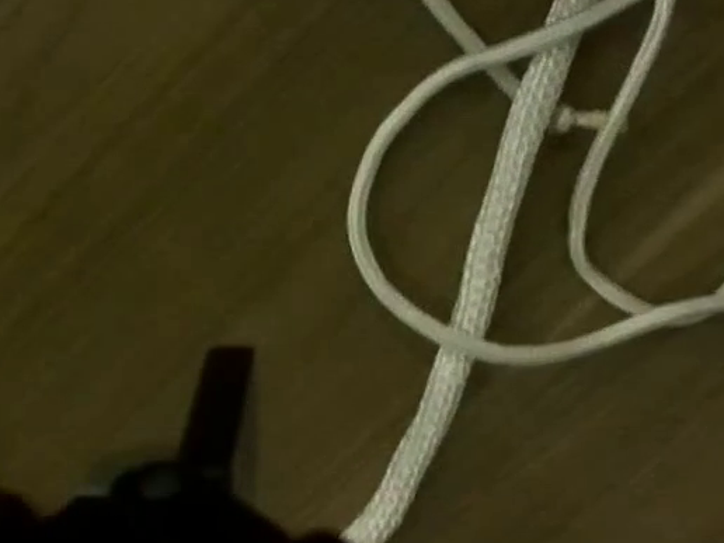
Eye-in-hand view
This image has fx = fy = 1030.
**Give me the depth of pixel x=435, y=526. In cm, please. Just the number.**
40.0

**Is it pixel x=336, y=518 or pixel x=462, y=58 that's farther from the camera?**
pixel x=336, y=518

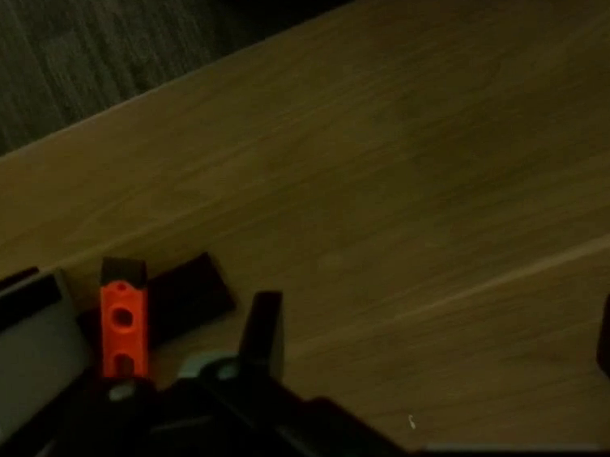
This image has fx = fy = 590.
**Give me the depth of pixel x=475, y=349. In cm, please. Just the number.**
59.2

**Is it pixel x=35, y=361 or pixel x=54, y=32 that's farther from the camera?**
pixel x=54, y=32

